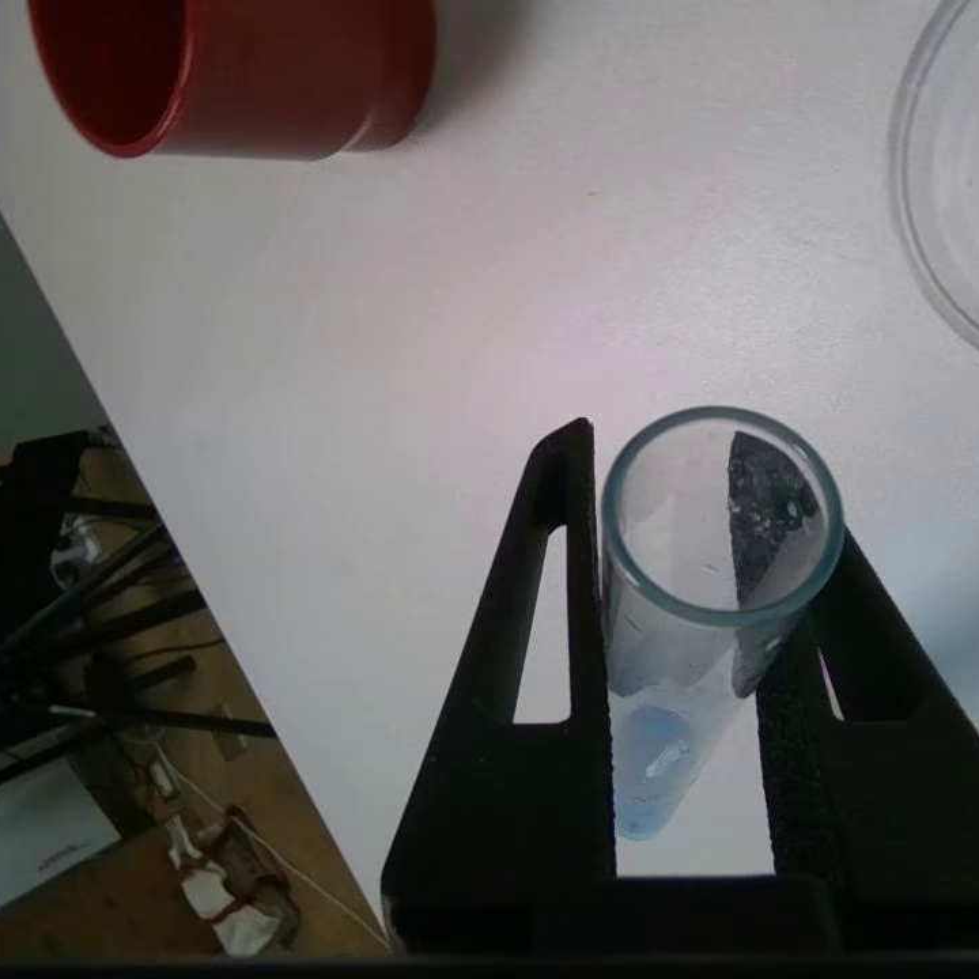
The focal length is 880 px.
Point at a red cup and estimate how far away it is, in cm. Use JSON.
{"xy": [227, 68], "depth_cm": 22.3}
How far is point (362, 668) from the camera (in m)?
0.389
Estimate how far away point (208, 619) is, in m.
2.048
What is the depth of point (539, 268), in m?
0.283
